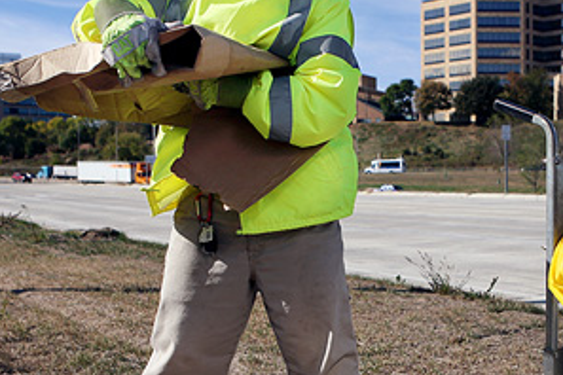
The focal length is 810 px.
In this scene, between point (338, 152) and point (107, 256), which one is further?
point (107, 256)

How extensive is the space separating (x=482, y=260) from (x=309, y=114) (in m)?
8.07

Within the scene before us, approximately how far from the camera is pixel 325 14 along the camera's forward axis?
8.89 ft

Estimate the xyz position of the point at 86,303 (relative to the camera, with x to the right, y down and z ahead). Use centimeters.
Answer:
(-166, 101, 717)

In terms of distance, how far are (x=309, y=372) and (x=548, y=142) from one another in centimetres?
112

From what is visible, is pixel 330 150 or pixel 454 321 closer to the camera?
pixel 330 150

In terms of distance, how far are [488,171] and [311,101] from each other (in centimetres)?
5443

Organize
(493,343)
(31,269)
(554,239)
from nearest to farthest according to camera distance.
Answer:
1. (554,239)
2. (493,343)
3. (31,269)

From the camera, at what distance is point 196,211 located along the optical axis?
284 centimetres

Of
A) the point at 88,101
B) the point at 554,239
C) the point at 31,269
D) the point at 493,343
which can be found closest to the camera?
the point at 554,239

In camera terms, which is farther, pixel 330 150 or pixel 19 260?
pixel 19 260

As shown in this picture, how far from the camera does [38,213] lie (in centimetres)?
2411

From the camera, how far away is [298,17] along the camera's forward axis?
8.68 feet

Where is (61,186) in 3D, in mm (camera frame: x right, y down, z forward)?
(-14341, 29, 56001)

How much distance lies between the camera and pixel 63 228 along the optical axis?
17.4m

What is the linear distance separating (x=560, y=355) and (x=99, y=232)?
12661 millimetres

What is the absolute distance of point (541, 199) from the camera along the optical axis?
26247 mm

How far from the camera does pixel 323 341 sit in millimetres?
2739

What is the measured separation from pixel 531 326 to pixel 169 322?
3603 millimetres

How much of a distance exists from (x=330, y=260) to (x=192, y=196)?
531mm

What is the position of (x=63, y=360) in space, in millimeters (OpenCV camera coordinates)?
(-1299, 1049, 5022)

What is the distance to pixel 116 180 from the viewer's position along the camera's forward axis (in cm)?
6438

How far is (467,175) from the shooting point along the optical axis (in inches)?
2110
